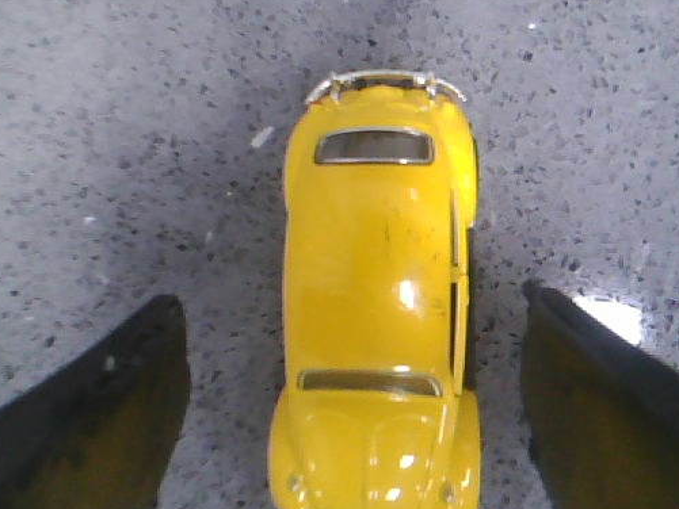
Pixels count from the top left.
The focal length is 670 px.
Operator: Does the ray from the fingers go within 33 millimeters of the beetle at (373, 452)? Return JSON.
Robot: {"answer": true}
